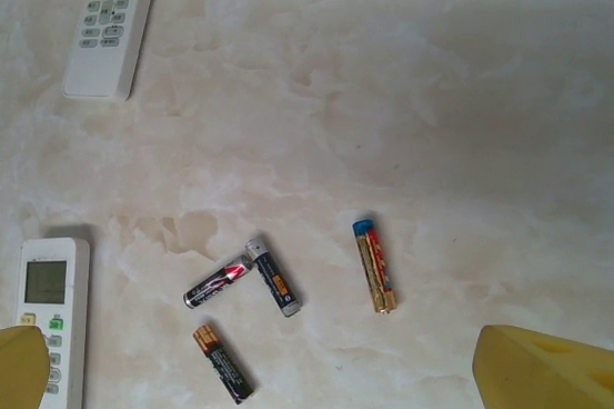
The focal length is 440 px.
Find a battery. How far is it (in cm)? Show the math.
Position in the image: (260, 255)
Edge pixels: (252, 239), (294, 313)
Apparent size = sqrt((294 - 252)^2 + (313 - 239)^2) = 85 px
Physical size: about 4.4 cm
Depth = focal length * physical size / apparent size = 440 * 4.4 / 85 = 22.8 cm
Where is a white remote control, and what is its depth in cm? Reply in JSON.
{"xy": [114, 13], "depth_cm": 29.4}
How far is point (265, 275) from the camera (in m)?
0.223
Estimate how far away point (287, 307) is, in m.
0.216
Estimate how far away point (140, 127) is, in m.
0.289
